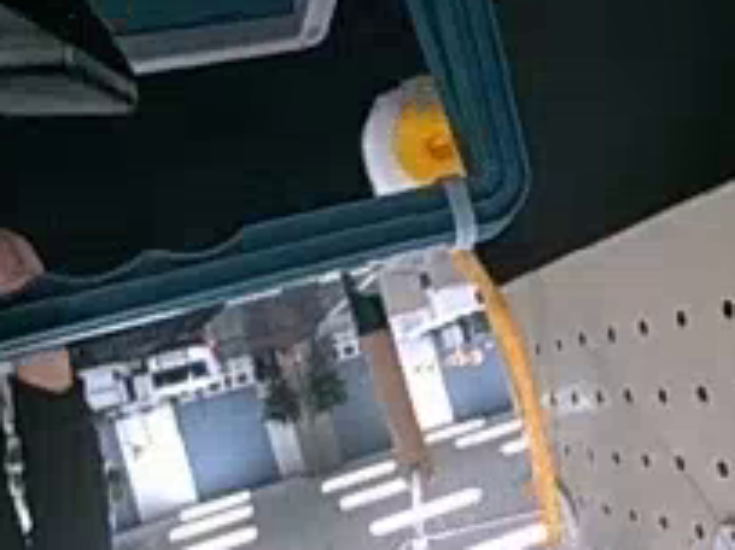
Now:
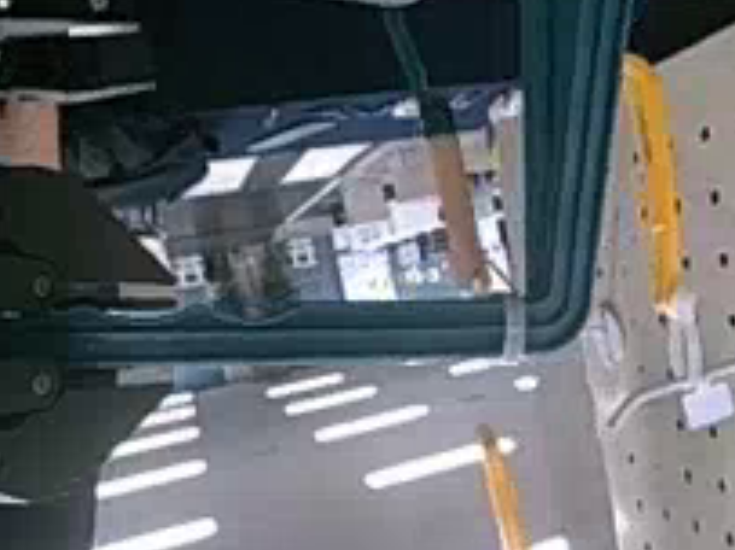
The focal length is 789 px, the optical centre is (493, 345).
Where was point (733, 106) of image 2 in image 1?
[630, 312]
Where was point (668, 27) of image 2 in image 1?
[575, 214]
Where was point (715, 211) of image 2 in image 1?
[630, 411]
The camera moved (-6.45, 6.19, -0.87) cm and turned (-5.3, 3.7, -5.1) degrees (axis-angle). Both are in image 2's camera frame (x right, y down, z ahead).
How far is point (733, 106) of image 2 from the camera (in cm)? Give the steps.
In image 1: (630, 312)
Lens distortion: small
With the camera's turn undone = (630, 312) rotated by (5.3, -3.7, 5.1) degrees = (585, 249)
Disparity in x = 585 − 733 = -148 px
Pixels from centre = 585 − 493 = 92 px
Depth = (focal length × move right − pixels from centre × move ahead) / disparity = (789 × (-6.45) − 92 × (-0.87)) / (-148) = (-5089.05 − (-80.04)) / (-148) = -5009.01 / (-148) = 33.8 cm
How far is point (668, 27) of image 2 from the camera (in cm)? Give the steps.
In image 1: (575, 214)
Lens distortion: small
With the camera's turn undone = (575, 214) rotated by (5.3, -3.7, 5.1) degrees = (540, 144)
Disparity in x = 540 − 668 = -128 px
Pixels from centre = 540 − 493 = 47 px
Depth = (focal length × move right − pixels from centre × move ahead) / disparity = (789 × (-6.45) − 47 × (-0.87)) / (-128) = (-5089.05 − (-40.89)) / (-128) = -5048.16 / (-128) = 39.4 cm
